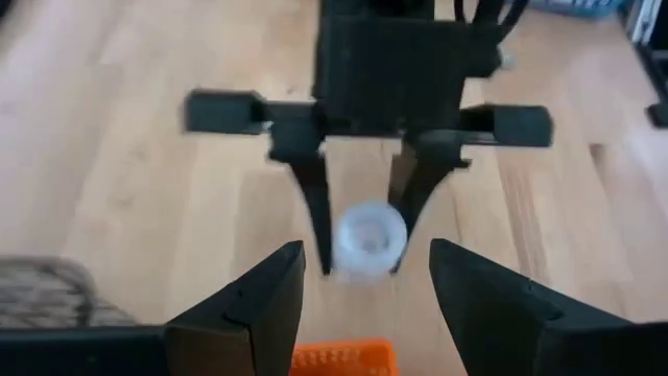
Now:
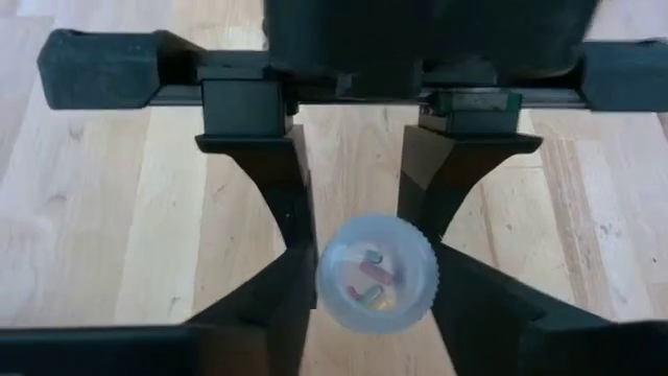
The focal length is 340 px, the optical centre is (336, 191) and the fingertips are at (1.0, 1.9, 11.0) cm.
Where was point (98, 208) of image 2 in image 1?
[155, 211]
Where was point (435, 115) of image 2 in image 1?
[409, 145]
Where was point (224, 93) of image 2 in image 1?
[286, 126]
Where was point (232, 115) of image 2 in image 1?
[289, 139]
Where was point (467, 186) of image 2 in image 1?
[427, 187]
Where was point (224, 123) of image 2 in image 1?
[285, 144]
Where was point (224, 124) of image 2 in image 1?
[285, 145]
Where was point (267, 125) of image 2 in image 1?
[309, 146]
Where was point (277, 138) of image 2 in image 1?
[314, 155]
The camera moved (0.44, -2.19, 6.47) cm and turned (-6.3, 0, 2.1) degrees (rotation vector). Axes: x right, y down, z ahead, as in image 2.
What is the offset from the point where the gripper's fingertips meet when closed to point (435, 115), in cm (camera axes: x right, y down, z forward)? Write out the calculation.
In image 1: (409, 145)
Lens distortion: small
With the camera's turn undone = (409, 145) rotated by (6.3, 0, -2.1) degrees = (408, 103)
Shift in x = 408 - 435 = -27 px
Pixels from centre = 408 - 336 = 72 px
Depth = (focal length * move right - pixels from centre * move ahead) / shift = (340 * 0.44 - 72 * 6.47) / (-27) = (149.6 - 465.84) / (-27) = -316.24 / (-27) = 11.7 cm
Right of the camera = (x - centre x) * depth / focal length = (435 - 336) * 11.7 / 340 = 3.4 cm
Down from the camera = (y - centre y) * depth / focal length = (115 - 191) * 11.7 / 340 = -2.6 cm
Offset = (right, down, depth) - fingertips = (3.4, -2.6, 11.7) - (1.0, 1.9, 11.0) = (2.4, -4.5, 0.7) cm
Is that point where the fingertips would close? no
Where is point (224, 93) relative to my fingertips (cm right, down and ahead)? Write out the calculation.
In image 1: (286, 126)
Lens distortion: small
With the camera's turn undone = (286, 126) rotated by (6.3, 0, -2.1) degrees = (282, 88)
Shift in x = 282 - 224 = 58 px
Pixels from centre = 282 - 336 = -54 px
Depth = (focal length * move right - pixels from centre * move ahead) / shift = (340 * 0.44 - (-54) * 6.47) / 58 = (149.6 - (-349.38)) / 58 = 498.98 / 58 = 8.6 cm
Right of the camera = (x - centre x) * depth / focal length = (224 - 336) * 8.6 / 340 = -2.8 cm
Down from the camera = (y - centre y) * depth / focal length = (93 - 191) * 8.6 / 340 = -2.5 cm
Offset = (right, down, depth) - fingertips = (-2.8, -2.5, 8.6) - (1.0, 1.9, 11.0) = (-3.8, -4.4, -2.4) cm
Is that point where the fingertips would close? no
